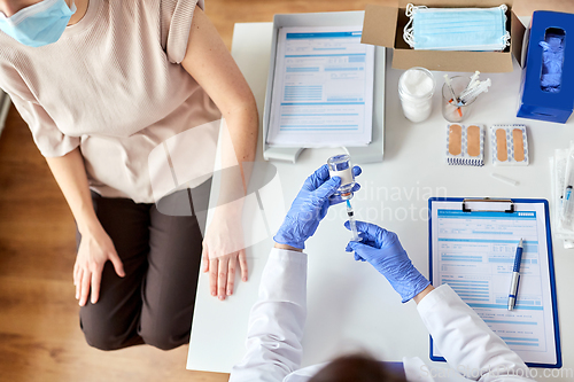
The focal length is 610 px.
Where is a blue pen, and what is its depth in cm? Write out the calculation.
Location: (516, 277)
Opposite edges: (510, 310), (521, 239)
Span in pixels = sqrt((521 - 510)^2 + (310 - 239)^2) = 72 px
True span ≈ 13.0 cm
Depth = focal length * true span / span in pixels = 610 * 13.0 / 72 = 110.1 cm
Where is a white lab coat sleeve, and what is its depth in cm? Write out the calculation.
Location: (468, 340)
Opposite edges: (423, 298), (524, 381)
Span in pixels = sqrt((524 - 423)^2 + (381 - 298)^2) = 131 px
True span ≈ 22.5 cm
Depth = focal length * true span / span in pixels = 610 * 22.5 / 131 = 104.8 cm
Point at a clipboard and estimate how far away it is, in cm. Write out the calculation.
Location: (489, 264)
Opposite edges: (457, 197), (556, 367)
Span in pixels = sqrt((556 - 457)^2 + (367 - 197)^2) = 197 px
True span ≈ 36.5 cm
Depth = focal length * true span / span in pixels = 610 * 36.5 / 197 = 113.0 cm
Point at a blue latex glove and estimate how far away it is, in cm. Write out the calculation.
Location: (388, 259)
Opposite edges: (348, 221), (420, 291)
Span in pixels = sqrt((420 - 348)^2 + (291 - 221)^2) = 100 px
True span ≈ 18.2 cm
Depth = focal length * true span / span in pixels = 610 * 18.2 / 100 = 111.0 cm
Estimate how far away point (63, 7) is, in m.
1.070
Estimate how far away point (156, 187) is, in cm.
146.0
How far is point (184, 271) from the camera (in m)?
1.491
